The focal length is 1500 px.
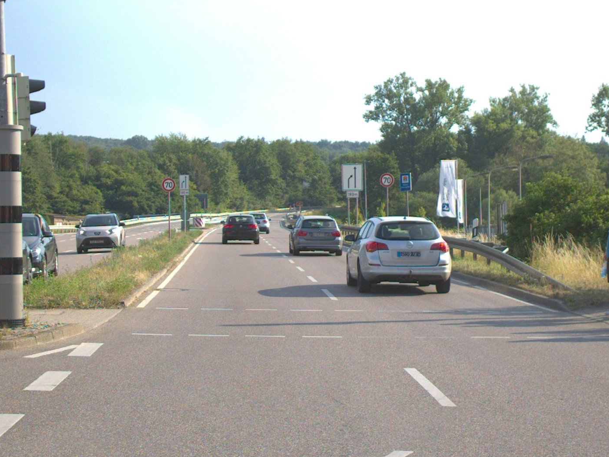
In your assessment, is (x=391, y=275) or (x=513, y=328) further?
(x=391, y=275)

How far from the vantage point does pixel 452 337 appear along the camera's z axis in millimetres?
18433

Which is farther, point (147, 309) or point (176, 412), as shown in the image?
point (147, 309)

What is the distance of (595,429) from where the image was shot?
1075 cm

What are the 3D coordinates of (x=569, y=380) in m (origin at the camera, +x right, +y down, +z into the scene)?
(2.44, 1.39, 13.79)

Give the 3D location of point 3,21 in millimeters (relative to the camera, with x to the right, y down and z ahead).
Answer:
(-3779, -2573, 18698)

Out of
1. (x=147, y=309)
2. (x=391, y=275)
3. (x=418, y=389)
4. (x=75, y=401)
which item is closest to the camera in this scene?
(x=75, y=401)

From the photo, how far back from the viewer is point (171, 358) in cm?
1552

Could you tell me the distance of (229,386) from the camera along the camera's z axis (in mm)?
13211

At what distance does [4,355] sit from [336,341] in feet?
14.3

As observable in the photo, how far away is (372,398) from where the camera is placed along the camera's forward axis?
1242 centimetres

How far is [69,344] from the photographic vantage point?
16.7 m

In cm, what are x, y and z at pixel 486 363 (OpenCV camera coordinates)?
(187, 138, 1541)

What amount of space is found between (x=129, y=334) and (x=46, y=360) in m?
3.28

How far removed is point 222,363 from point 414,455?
5820 millimetres

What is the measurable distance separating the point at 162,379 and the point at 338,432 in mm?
3541

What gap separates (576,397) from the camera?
41.3 ft

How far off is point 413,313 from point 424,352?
6.63m

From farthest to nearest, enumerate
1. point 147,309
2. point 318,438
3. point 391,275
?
1. point 391,275
2. point 147,309
3. point 318,438

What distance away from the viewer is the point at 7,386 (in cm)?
1291

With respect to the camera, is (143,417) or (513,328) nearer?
(143,417)

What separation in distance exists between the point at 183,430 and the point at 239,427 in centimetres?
41

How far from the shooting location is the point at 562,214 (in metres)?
42.2
